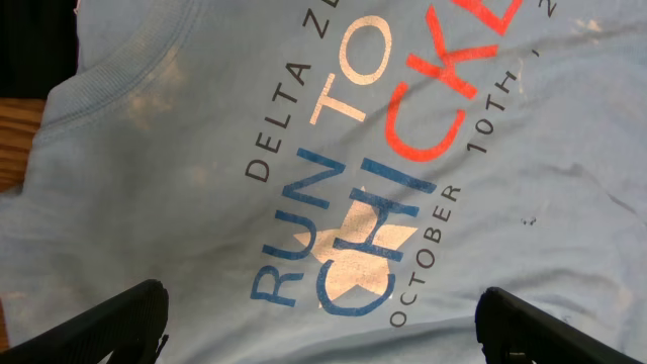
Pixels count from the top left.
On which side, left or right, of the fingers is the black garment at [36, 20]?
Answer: Left
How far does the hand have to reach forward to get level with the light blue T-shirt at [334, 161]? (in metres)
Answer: 0.122 m
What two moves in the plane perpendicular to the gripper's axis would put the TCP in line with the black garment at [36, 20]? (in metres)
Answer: 0.131 m to the left; 0.073 m up
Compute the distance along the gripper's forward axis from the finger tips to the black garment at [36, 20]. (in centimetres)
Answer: 9.6 cm
